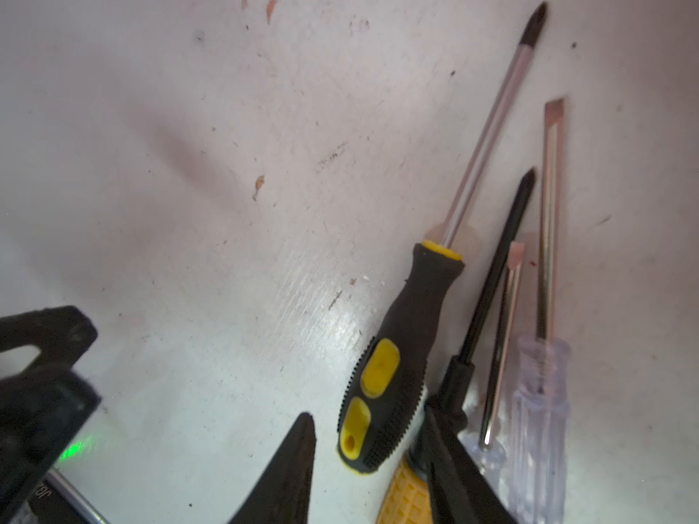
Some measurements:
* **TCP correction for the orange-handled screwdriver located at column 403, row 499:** right by 15 millimetres and down by 34 millimetres
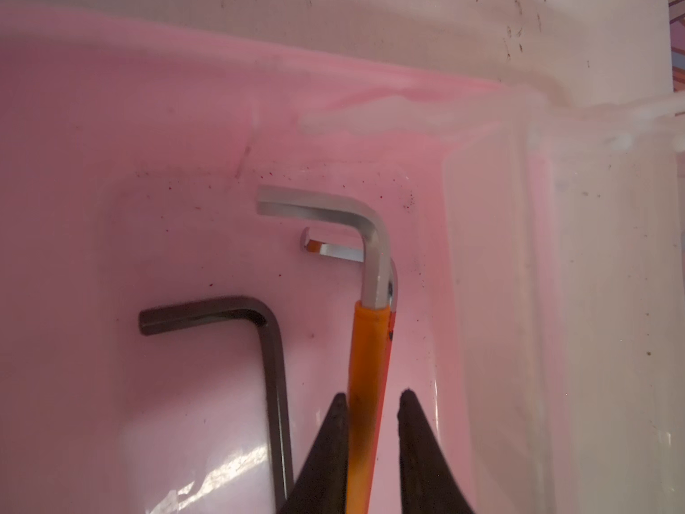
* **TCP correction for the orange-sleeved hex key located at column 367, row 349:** left by 0 millimetres and up by 21 millimetres
